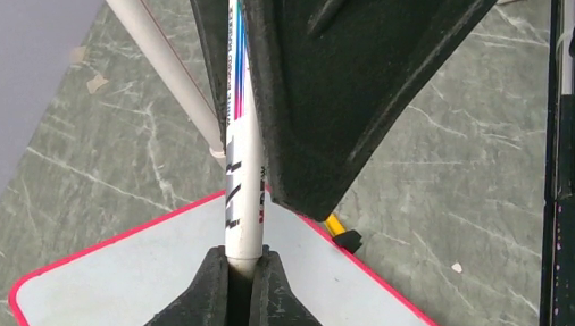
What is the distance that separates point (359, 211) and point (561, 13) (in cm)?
33.7

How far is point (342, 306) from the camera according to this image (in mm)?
429

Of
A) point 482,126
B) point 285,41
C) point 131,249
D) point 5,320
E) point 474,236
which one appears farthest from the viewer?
point 5,320

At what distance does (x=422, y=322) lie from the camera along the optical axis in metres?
0.42

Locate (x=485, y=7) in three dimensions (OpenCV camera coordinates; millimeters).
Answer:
(37, -29, 94)

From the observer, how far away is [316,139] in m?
0.10

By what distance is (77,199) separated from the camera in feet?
2.15

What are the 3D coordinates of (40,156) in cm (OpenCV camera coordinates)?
(-37.1, -1.0, 72.4)

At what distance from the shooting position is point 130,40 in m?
0.81

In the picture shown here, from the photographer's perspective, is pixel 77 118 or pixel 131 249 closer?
pixel 131 249

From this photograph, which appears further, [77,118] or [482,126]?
[77,118]

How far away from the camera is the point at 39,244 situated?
24.92 inches

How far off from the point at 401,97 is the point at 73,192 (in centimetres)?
65.2

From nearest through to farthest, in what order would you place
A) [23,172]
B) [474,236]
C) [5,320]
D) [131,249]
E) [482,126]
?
[131,249] → [474,236] → [482,126] → [5,320] → [23,172]

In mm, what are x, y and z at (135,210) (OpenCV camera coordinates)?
(-194, 61, 618)

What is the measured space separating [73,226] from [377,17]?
62.6 centimetres

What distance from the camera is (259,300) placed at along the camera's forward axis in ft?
0.32

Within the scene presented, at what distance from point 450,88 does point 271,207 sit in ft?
0.82

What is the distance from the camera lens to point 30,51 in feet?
2.46

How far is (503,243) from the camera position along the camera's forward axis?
1.542ft

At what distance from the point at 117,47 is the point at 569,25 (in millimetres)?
639

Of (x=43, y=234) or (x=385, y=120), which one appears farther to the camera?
(x=43, y=234)

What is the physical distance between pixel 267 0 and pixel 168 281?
0.38 meters
